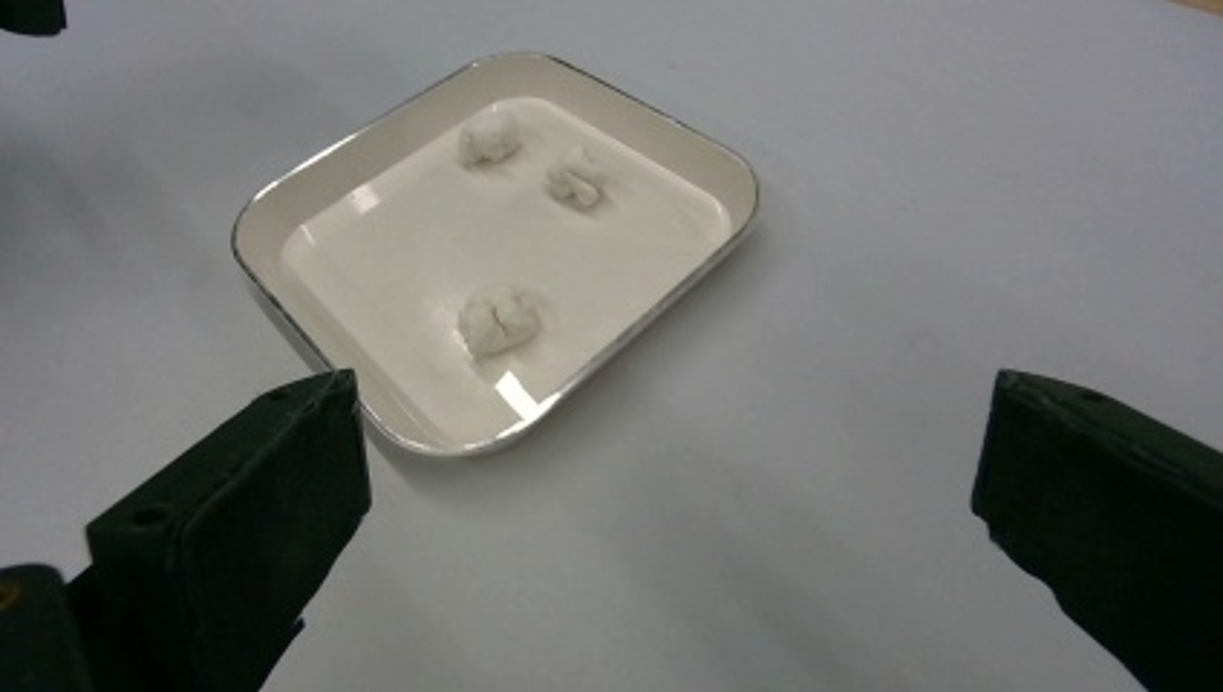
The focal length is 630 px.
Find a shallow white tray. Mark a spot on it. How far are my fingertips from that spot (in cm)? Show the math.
Where the fingertips would meet: at (660, 382), depth ≈ 11.2 cm
Shallow white tray: at (387, 229), depth ≈ 24.0 cm
Forward = object depth - fingertip depth = 24.0 - 11.2 = 12.8 cm
Right of the fingertips ≈ -9.4 cm
Down from the fingertips ≈ -5.1 cm
Straight-line distance = √(forward² + right² + down²) = √(12.8² + (-9.4)² + (-5.1)²) = 16.7 cm
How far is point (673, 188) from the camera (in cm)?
23.8
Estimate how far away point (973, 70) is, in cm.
26.5
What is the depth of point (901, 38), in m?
0.282
